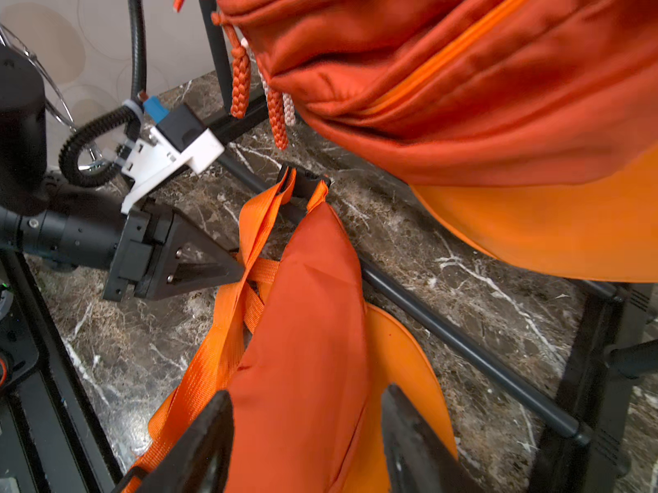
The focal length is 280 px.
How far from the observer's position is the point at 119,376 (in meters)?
0.262

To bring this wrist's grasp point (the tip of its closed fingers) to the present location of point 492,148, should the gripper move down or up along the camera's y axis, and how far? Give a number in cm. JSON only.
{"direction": "up", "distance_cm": 9.0}

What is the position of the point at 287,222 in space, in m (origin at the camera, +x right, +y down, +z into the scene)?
(-0.058, -0.031, 0.377)

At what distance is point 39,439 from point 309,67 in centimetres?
36.8

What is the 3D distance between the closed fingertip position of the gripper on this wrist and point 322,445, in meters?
0.137

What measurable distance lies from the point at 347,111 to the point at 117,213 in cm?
17.9

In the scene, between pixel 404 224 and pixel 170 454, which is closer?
pixel 170 454

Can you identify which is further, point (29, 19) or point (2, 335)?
point (29, 19)

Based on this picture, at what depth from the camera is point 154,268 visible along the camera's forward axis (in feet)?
0.667

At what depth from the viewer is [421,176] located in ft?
0.523

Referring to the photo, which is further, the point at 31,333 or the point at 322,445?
the point at 31,333

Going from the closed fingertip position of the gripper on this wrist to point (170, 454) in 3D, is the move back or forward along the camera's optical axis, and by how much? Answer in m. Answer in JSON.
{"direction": "back", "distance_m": 0.033}

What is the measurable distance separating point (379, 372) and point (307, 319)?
82mm

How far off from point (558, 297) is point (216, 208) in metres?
0.446

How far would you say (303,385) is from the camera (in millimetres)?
218

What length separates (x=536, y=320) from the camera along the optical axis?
1.094 ft

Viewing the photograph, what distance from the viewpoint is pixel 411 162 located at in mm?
152

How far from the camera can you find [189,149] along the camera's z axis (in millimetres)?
200

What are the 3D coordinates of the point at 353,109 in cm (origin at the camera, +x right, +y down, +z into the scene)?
(1.3, -7.2, 15.6)

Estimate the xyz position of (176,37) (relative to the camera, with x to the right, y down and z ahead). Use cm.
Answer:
(-31.4, -39.9, 53.7)

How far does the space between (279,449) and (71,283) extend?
1.019ft

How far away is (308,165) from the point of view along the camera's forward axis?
17.27 inches

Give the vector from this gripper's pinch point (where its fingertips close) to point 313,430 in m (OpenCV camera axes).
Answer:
(-0.005, 0.078, 0.110)

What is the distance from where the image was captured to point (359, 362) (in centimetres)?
23.6

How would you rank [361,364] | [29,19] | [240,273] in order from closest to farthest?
[361,364] < [240,273] < [29,19]

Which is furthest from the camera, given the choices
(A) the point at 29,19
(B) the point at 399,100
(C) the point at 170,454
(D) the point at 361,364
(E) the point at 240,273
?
(A) the point at 29,19

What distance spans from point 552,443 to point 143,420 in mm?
368
